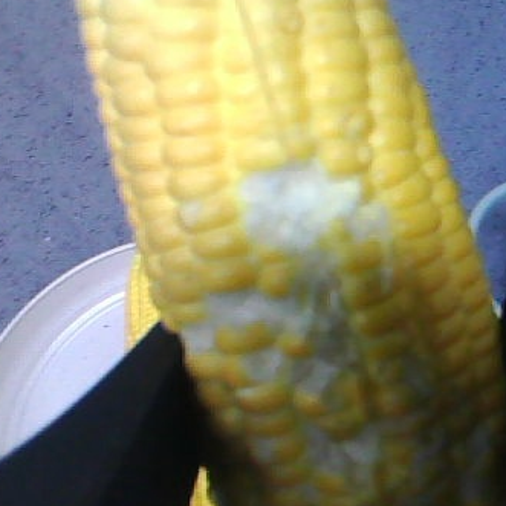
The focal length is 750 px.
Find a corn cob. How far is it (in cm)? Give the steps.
Position in the image: (288, 191)
Opposite edges: (138, 242), (439, 152)
Size in pixels = sqrt((439 - 138)^2 + (242 - 152)^2) = 314 px
Actual size: about 4.0 cm
Distance from the camera = focal length * actual size / size in pixels = 750 * 4.0 / 314 = 9.6 cm
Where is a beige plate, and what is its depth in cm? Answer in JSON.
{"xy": [64, 340], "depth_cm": 40.5}
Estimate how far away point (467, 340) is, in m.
0.097
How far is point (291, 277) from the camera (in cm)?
8.8
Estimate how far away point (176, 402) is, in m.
0.092
